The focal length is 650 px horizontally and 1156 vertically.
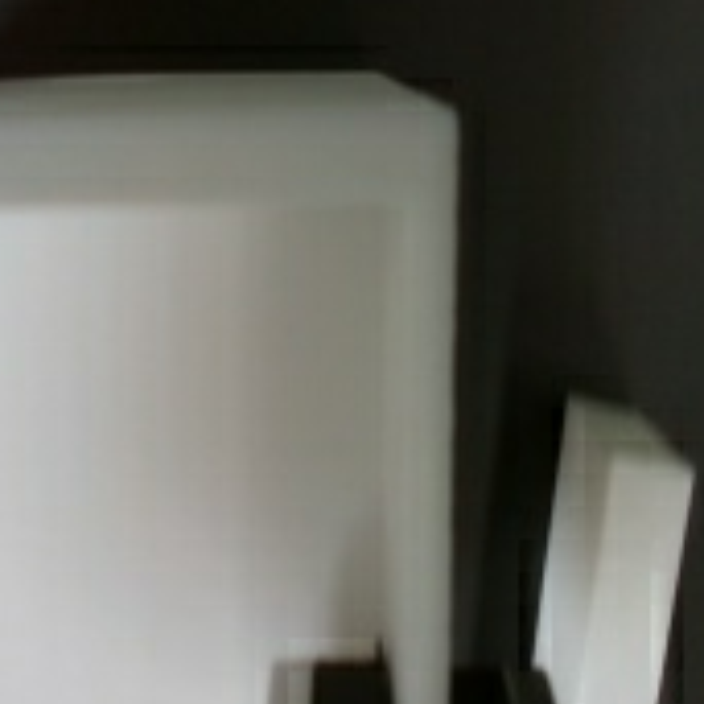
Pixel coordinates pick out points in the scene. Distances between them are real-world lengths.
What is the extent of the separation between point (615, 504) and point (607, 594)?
1.3 centimetres

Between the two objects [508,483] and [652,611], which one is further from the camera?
[508,483]

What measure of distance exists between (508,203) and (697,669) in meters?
0.101

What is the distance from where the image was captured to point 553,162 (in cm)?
17.5

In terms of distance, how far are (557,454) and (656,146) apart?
2.13 inches

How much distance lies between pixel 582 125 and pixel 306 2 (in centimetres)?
7.5

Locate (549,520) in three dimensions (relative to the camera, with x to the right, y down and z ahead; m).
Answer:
(0.058, 0.028, 0.188)

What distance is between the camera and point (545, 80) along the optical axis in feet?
0.563

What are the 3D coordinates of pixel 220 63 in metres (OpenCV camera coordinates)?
(-0.034, -0.042, 0.169)

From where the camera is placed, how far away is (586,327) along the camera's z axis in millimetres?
181

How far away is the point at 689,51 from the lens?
172mm

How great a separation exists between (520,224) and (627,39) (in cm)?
3.8

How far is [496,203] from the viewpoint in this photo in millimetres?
176

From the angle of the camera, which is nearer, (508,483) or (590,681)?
(590,681)

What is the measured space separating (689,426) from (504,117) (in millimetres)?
74

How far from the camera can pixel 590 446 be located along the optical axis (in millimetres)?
168

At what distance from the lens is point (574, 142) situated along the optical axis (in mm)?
174

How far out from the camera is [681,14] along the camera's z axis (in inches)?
6.70

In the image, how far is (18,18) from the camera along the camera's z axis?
0.545ft

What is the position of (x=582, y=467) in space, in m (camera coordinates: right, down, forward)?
(0.061, 0.017, 0.171)
